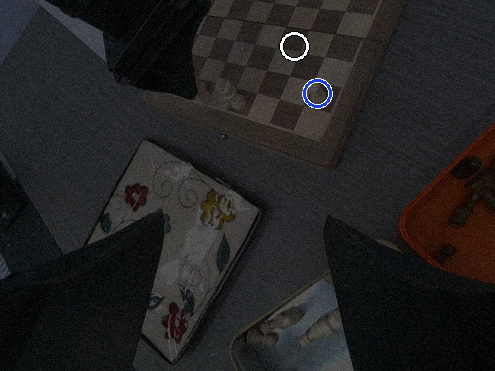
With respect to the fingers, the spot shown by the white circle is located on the right.
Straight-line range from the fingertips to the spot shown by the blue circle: eight inches.
